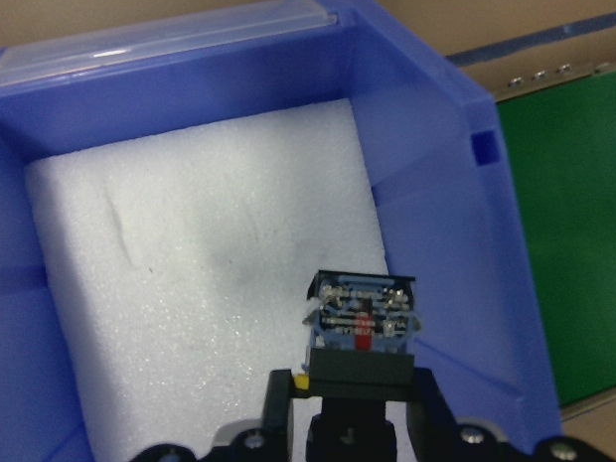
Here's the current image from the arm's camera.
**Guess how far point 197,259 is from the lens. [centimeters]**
23.9 centimeters.

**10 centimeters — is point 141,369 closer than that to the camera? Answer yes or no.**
No.

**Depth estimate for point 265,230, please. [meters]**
0.245 meters.

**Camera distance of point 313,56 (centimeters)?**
22.6 centimeters.

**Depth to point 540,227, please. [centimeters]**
22.1 centimeters.

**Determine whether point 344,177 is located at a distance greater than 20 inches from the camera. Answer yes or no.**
No.

